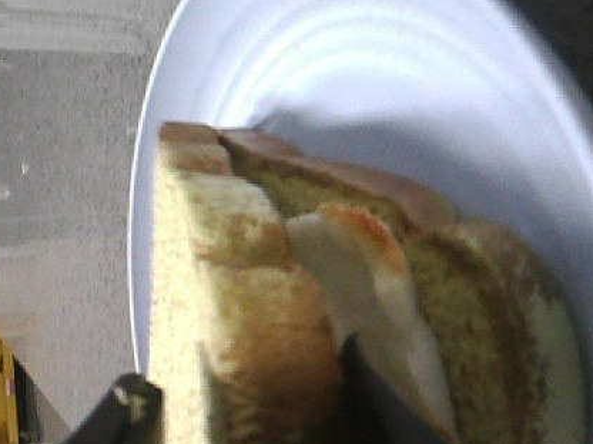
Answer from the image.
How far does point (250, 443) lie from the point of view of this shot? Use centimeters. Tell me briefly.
I'd estimate 10cm.
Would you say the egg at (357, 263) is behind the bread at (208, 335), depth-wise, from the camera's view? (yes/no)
Yes.
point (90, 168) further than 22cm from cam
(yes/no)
Yes.
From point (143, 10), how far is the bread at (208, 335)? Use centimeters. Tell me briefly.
Approximately 25cm.
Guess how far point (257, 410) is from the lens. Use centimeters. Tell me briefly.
About 10cm from the camera.
